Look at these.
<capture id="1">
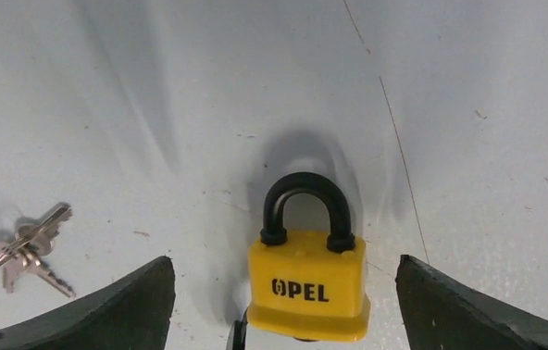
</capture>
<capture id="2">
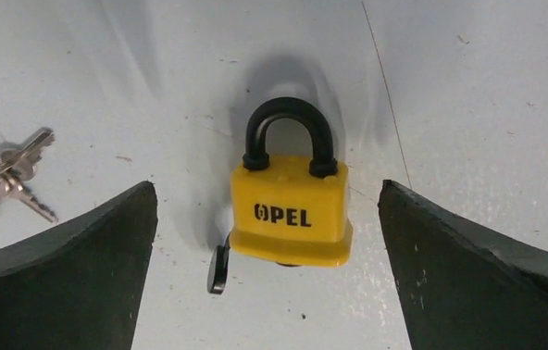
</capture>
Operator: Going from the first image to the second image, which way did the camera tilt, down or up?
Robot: down
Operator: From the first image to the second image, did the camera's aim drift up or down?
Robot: down
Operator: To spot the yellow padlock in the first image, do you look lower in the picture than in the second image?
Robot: yes
